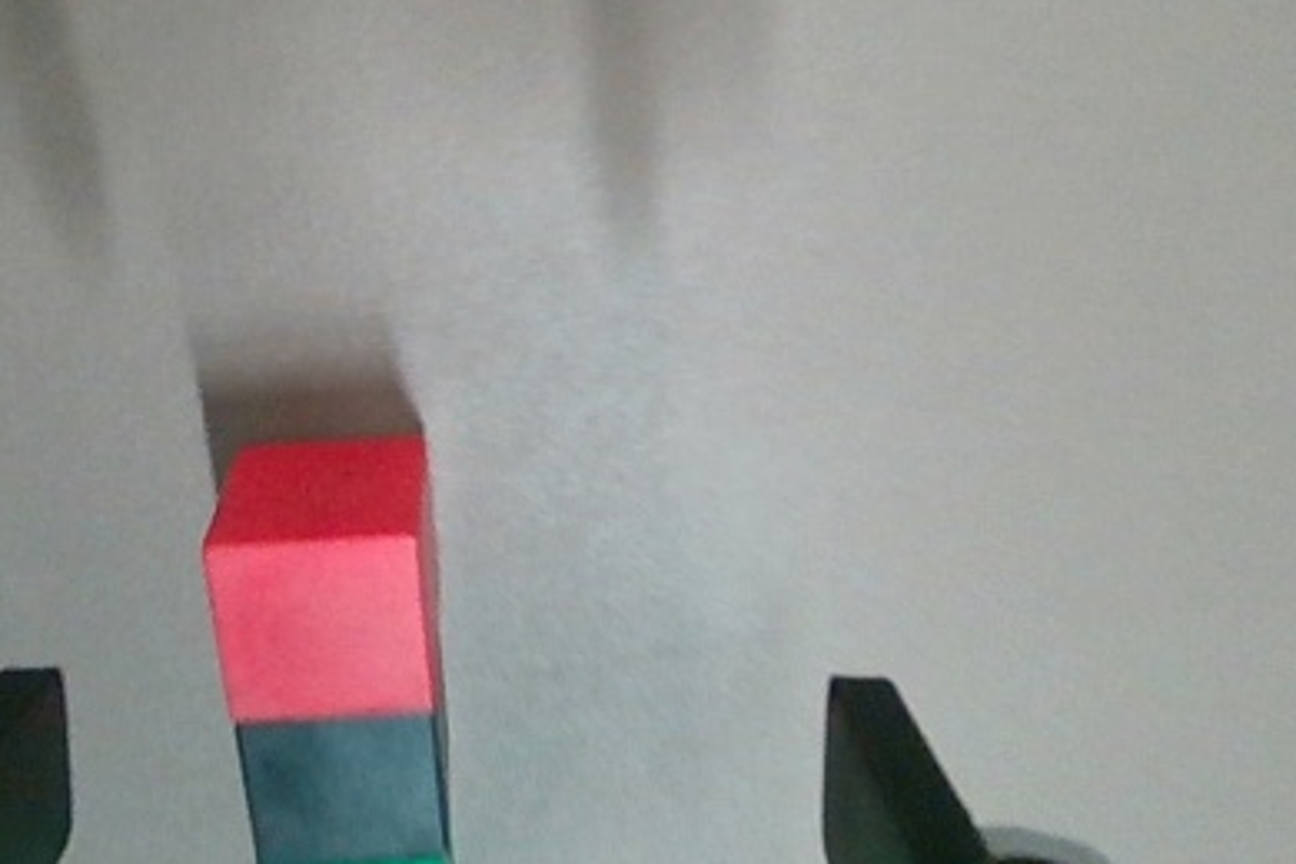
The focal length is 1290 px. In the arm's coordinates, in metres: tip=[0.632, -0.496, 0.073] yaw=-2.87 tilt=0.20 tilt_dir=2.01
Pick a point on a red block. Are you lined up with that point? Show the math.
Red block: pixel (317, 546)
Going straight down, the gripper lands at: (459, 538)
Error right in the image ≈ -0.018 m
Error up in the image ≈ 0.023 m
Image right, in the arm's axes = (cos(yaw), sin(yaw)) = (cos(-2.87), sin(-2.87)) = (-0.963, -0.268)
Image up, in the arm's axes = (-sin(yaw), cos(yaw)) = (0.268, -0.963)
Move = error right · image right + error up · image up = -0.018 · (-0.963, -0.268) + 0.023 · (0.268, -0.963) = (0.023, -0.017) m
New position = tip + move = (0.632, -0.496) + (0.023, -0.017) = (0.655, -0.513) m
Length of the move = √(0.023² + (-0.017)²) = 0.029 m
Lined up (within 0.02 m)? 0.029 ≥ 0.02, so no
